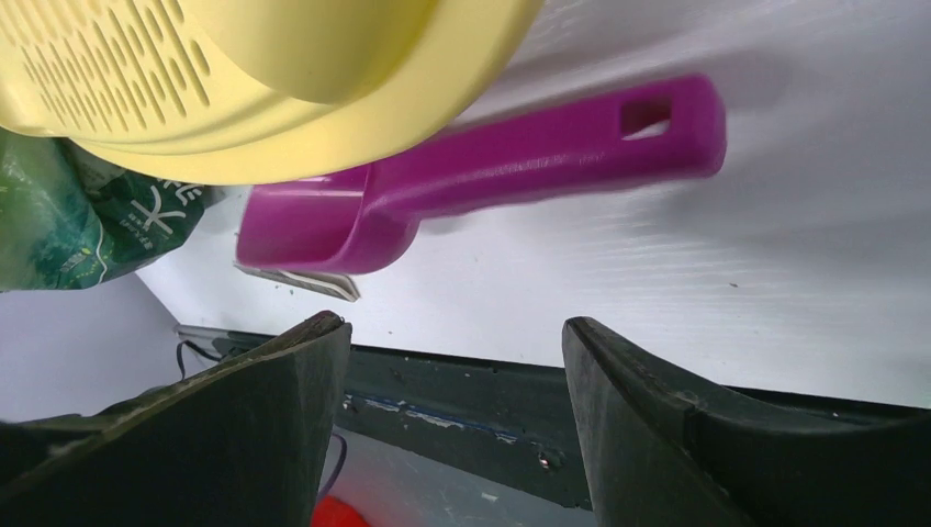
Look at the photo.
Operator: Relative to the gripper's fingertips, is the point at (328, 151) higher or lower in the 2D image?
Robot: higher
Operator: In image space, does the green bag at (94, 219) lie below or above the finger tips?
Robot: above
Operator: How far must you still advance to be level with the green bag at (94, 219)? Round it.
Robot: 4 inches
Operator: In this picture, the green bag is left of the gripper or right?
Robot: left
